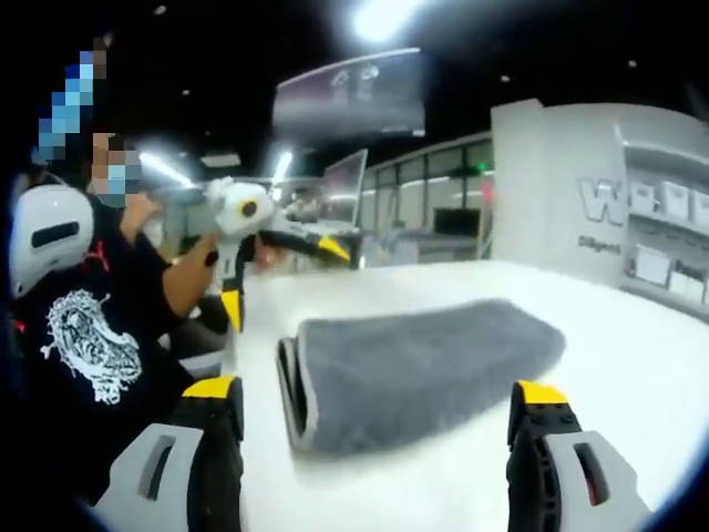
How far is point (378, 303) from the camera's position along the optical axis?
18.10 inches

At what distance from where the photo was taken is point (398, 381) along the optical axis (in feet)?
0.622

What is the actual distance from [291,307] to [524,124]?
9.935ft

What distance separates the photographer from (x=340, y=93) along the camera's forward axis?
24.45 inches

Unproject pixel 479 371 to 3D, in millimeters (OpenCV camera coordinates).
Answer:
(109, 96, 204)

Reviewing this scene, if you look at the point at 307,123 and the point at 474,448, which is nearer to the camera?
the point at 474,448

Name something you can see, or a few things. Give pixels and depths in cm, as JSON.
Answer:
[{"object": "towel", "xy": [421, 366], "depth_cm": 21.4}]

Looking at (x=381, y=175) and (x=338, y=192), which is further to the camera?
(x=381, y=175)

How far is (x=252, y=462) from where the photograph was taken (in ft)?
0.370

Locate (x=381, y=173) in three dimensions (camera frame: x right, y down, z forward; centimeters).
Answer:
(29.5, -252.8, 542.3)

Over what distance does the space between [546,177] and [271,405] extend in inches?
112.20

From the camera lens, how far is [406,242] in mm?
2384

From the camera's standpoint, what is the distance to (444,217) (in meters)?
3.659

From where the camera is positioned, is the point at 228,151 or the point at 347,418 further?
the point at 228,151

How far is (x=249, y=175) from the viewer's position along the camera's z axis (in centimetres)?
431.5

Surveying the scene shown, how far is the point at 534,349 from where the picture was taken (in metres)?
0.228

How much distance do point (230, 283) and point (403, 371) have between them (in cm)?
21.0

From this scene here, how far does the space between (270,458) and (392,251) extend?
2478 mm
